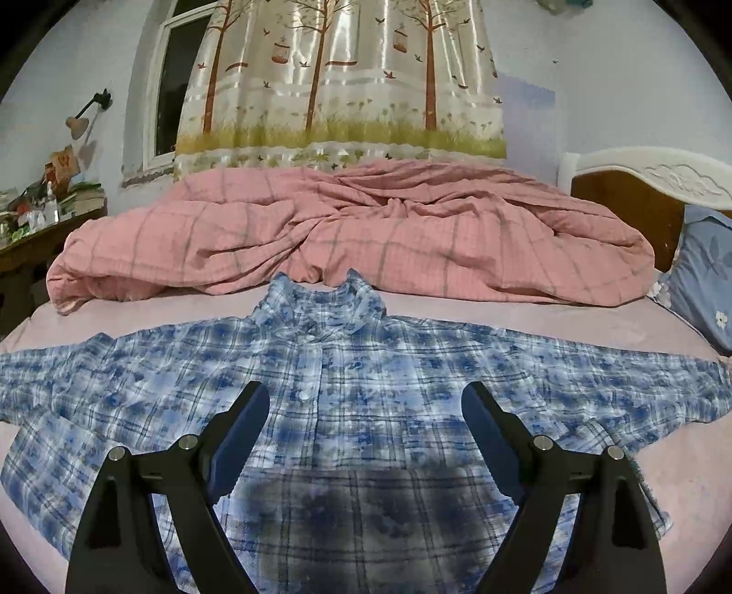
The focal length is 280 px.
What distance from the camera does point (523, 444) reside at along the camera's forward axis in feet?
0.23

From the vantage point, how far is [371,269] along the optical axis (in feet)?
1.60

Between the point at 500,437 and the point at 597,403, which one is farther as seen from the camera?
the point at 597,403

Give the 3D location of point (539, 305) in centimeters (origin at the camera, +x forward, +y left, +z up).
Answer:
(45.6, -32.5, 0.5)

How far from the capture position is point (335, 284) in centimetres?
52.1

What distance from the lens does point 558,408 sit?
235 millimetres

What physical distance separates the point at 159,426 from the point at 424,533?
9.42 inches

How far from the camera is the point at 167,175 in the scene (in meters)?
0.95

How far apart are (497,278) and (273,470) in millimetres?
463

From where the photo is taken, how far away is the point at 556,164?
3.416ft

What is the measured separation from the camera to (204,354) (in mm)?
306

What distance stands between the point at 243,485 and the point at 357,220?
1.634ft

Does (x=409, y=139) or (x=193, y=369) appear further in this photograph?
(x=409, y=139)

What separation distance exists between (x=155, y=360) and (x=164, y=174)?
1.17 meters

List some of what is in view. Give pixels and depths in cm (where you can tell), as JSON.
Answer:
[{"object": "blue pillow", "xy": [705, 278]}, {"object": "pink bed sheet", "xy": [676, 462]}, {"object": "rumpled pink checked duvet", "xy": [357, 228], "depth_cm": 52.3}]

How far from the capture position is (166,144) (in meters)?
1.03

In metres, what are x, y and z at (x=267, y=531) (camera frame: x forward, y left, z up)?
(0.126, 0.060, -0.138)

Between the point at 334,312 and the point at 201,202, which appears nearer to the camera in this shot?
the point at 334,312
